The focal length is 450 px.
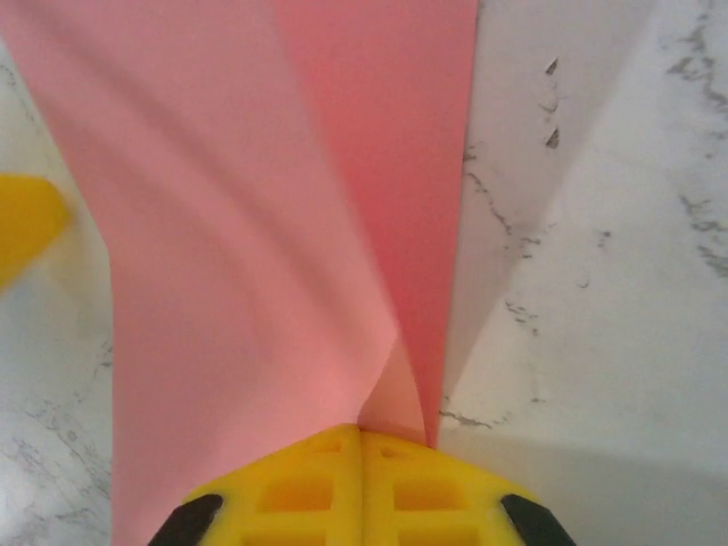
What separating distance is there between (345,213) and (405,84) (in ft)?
0.08

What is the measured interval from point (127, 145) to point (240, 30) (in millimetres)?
41

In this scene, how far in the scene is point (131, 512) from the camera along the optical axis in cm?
12.0

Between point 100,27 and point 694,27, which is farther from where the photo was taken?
point 100,27

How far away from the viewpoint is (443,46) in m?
0.07

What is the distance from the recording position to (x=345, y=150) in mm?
78

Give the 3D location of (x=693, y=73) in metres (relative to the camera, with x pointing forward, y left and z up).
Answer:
(0.050, -0.037, 0.023)

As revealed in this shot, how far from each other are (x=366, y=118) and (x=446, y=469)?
59mm

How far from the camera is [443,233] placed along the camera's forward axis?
72 mm

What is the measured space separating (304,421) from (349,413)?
0.48 inches

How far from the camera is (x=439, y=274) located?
0.242 feet

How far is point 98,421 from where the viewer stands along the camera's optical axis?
119mm

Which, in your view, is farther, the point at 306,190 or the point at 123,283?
the point at 123,283

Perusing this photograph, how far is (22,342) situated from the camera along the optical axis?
0.431 feet

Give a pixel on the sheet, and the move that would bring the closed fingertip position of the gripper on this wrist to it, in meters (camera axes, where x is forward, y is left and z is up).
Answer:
[251,228], offset (-0.001, 0.024, 0.046)

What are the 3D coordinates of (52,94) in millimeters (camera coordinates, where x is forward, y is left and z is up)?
(108, 76, 44)

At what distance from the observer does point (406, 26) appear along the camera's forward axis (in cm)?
6.7

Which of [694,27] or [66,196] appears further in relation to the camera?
[66,196]
